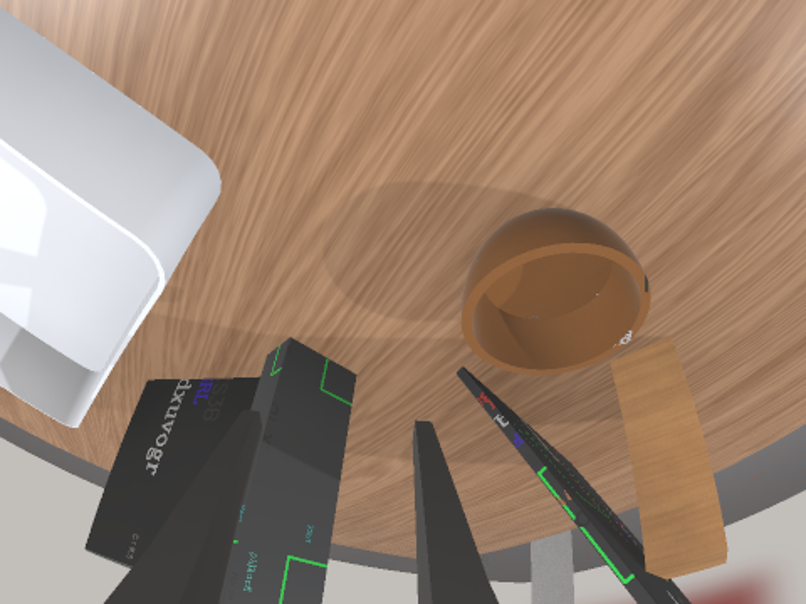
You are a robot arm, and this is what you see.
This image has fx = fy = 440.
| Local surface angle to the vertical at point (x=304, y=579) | 0° |
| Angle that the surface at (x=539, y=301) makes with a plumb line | 90° |
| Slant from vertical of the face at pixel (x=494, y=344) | 5° |
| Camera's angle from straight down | 47° |
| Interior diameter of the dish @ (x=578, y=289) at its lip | 5.2cm |
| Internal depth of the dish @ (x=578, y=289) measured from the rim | 2.0cm |
